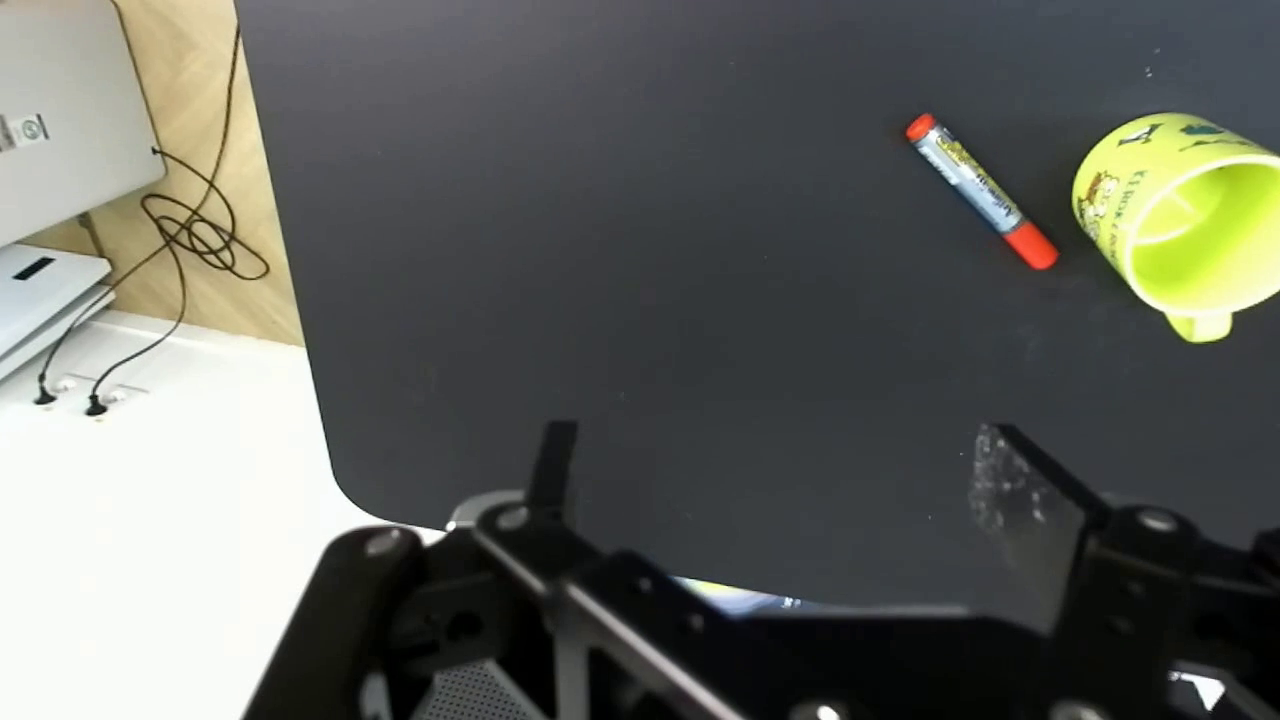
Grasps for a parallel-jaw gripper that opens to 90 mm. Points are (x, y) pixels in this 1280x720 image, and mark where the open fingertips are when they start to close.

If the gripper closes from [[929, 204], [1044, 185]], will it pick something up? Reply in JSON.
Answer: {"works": false, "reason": "blocked"}

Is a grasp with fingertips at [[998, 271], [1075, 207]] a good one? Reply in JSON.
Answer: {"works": false, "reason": "off_balance"}

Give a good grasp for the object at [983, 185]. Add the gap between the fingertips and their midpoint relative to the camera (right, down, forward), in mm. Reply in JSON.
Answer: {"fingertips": [[966, 221], [998, 156]], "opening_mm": 45, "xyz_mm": [216, -111, 470]}

